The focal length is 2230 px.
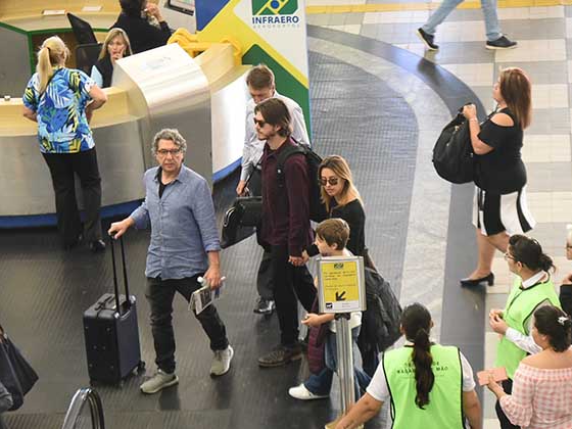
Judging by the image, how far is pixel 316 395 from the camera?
11.9m

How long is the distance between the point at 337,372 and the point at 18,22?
12.8 meters

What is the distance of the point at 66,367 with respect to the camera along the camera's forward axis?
12928 millimetres

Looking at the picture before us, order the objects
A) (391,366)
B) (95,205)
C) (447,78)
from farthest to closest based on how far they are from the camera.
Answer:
1. (447,78)
2. (95,205)
3. (391,366)

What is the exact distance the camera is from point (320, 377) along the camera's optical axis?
38.7 ft

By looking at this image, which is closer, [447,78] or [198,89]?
[198,89]

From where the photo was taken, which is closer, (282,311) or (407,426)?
(407,426)

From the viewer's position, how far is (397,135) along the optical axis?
743 inches

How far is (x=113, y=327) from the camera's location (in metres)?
12.2

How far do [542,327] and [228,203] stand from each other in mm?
8092

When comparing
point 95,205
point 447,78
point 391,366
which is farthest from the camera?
point 447,78

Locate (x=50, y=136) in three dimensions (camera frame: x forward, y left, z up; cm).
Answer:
(1498, 158, 53)

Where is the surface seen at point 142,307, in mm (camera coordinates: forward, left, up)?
(14166, 912, -594)

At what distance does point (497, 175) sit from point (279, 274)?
172 cm

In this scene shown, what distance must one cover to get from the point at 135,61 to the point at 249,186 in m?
2.99

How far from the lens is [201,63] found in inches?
679

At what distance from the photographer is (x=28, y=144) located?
15.9 metres

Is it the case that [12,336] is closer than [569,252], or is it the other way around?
[569,252]

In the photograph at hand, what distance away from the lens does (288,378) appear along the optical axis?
40.8ft

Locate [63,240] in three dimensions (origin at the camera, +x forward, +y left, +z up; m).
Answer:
(15.82, 1.58, -0.18)

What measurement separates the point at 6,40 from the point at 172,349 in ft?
37.2

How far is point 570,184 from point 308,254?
5.24 m

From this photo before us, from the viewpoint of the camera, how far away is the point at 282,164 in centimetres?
1193
